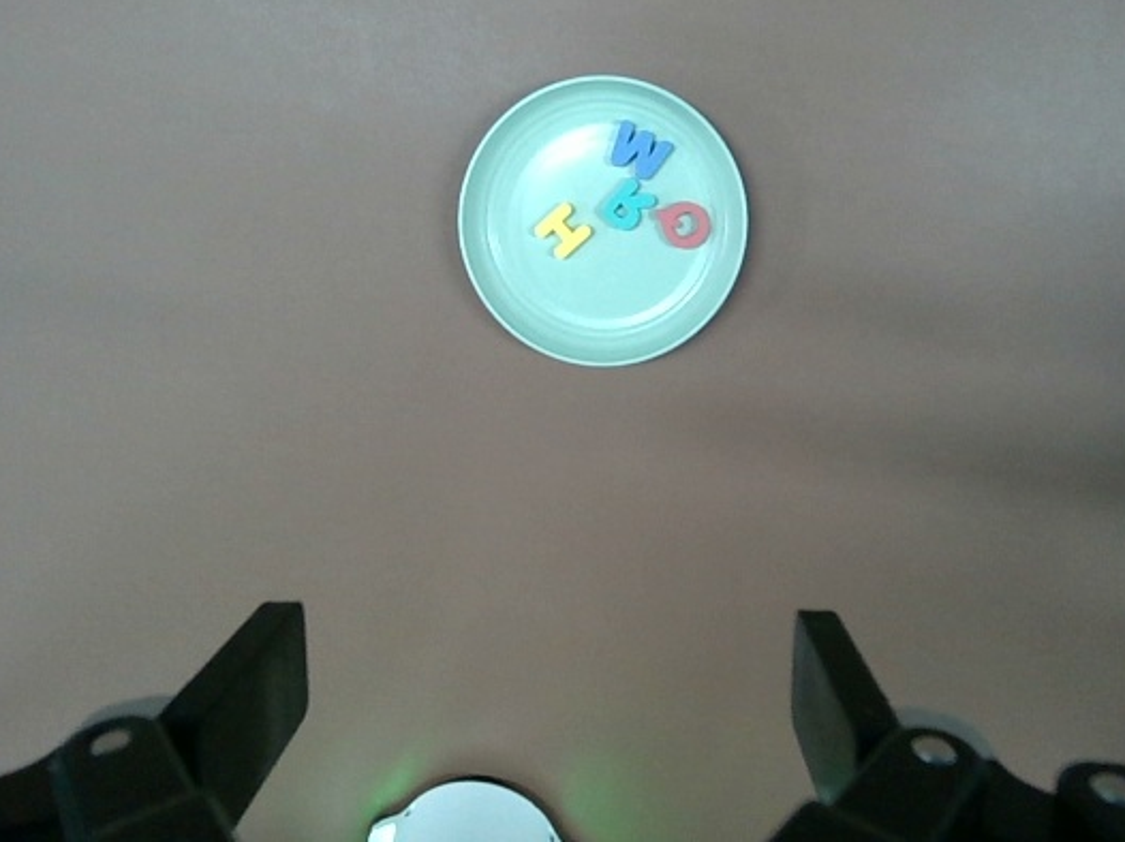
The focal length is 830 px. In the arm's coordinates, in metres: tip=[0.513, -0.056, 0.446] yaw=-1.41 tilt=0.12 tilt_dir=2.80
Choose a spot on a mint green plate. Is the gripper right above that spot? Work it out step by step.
Mint green plate: at (646, 270)
Going straight down, the gripper lands at: (624, 304)
Offset right in the picture ≈ 0.016 m
Offset up in the picture ≈ 0.024 m
Picture right, in the arm's axes = (cos(yaw), sin(yaw)) = (cos(-1.41), sin(-1.41)) = (0.160, -0.987)
Picture up, in the arm's axes = (-sin(yaw), cos(yaw)) = (0.987, 0.160)
Move = offset right × picture right + offset up × picture up = 0.016 × (0.160, -0.987) + 0.024 × (0.987, 0.160) = (0.026, -0.012) m
New position = tip + move = (0.513, -0.056) + (0.026, -0.012) = (0.539, -0.068) m
Distance to move = √(0.026² + (-0.012)²) = 0.029 m
Lined up (within 0.02 m)? 0.029 ≥ 0.02, so no
